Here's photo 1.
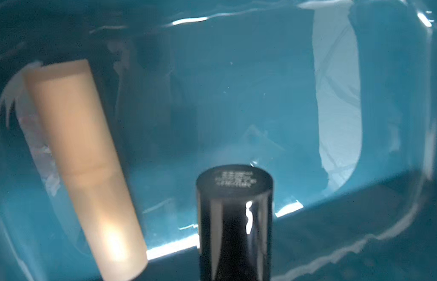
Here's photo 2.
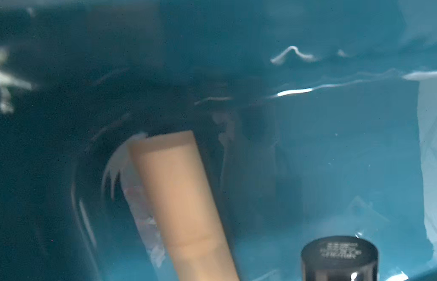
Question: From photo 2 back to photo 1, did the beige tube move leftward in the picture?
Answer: yes

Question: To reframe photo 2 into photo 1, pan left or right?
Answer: right

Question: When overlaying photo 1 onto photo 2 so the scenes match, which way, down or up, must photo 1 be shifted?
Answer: down

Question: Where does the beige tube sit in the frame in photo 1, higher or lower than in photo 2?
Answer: higher

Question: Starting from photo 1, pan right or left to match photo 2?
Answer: left

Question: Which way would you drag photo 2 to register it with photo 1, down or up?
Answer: up

